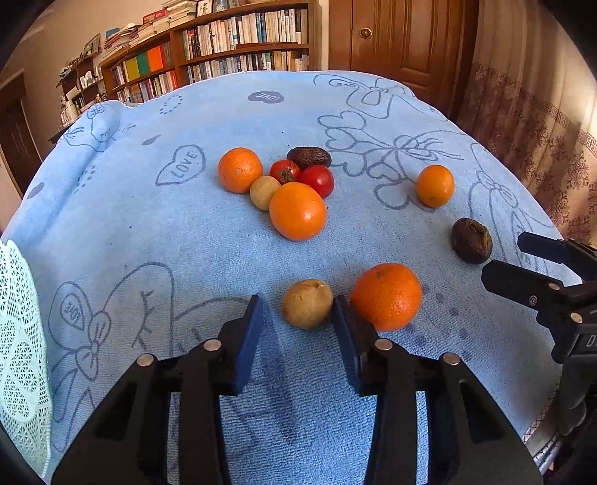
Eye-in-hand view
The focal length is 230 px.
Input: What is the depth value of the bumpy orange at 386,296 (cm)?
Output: About 10.2cm.
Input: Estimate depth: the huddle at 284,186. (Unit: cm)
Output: Roughly 15.1cm from the viewpoint.
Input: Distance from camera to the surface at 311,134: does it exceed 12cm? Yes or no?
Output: Yes
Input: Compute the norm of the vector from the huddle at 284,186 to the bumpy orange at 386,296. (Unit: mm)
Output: Around 95mm, point to point.
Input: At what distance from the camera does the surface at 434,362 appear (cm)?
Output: The depth is 6.7cm.
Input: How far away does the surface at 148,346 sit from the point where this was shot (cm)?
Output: Its depth is about 10.7cm.
